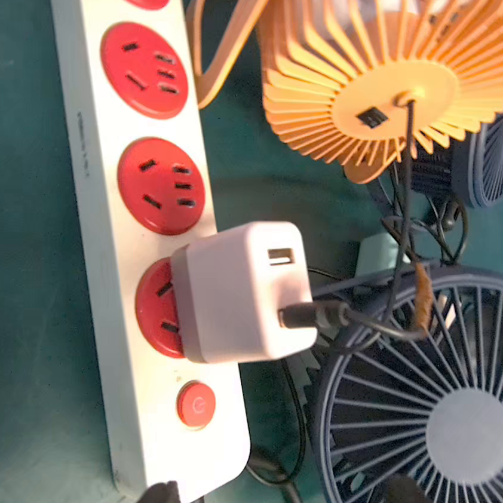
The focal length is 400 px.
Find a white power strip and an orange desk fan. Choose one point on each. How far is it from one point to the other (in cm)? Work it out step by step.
White power strip: at (173, 402), depth ~ 13.8 cm
Orange desk fan: at (388, 4), depth ~ 14.7 cm
Offset across the image ~ 15.4 cm
Depth offset = 14.7 - 13.8 = 0.9 cm
Total distance = sqrt(offset across the image**2 + depth offset**2) = sqrt(15.4**2 + 0.9**2) = 15.4 cm
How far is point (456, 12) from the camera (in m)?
0.145
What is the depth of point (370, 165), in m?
0.239
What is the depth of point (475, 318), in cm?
16.0
